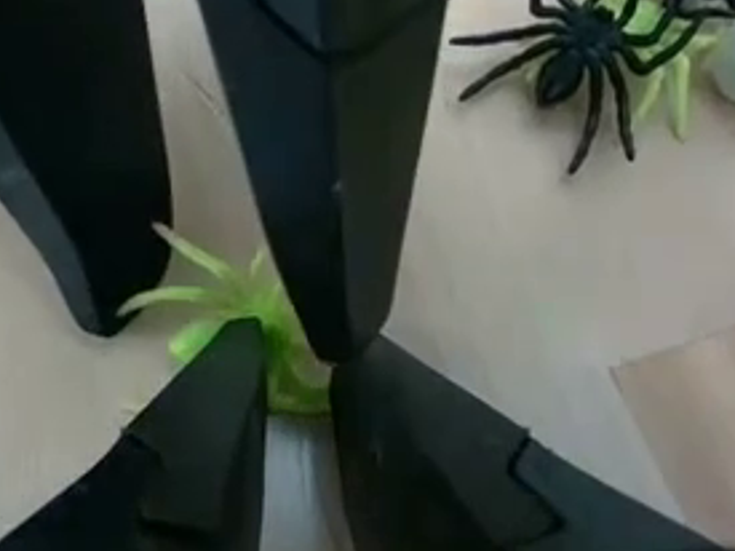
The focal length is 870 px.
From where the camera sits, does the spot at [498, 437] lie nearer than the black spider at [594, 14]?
yes

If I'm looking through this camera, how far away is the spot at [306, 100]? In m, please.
Its depth is about 0.073 meters.

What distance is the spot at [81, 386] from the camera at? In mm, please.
About 107 millimeters.

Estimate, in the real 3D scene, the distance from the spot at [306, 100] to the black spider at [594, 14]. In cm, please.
Around 7.3 centimeters.

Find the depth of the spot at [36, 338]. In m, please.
Estimated at 0.108 meters.

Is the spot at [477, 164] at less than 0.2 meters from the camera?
yes

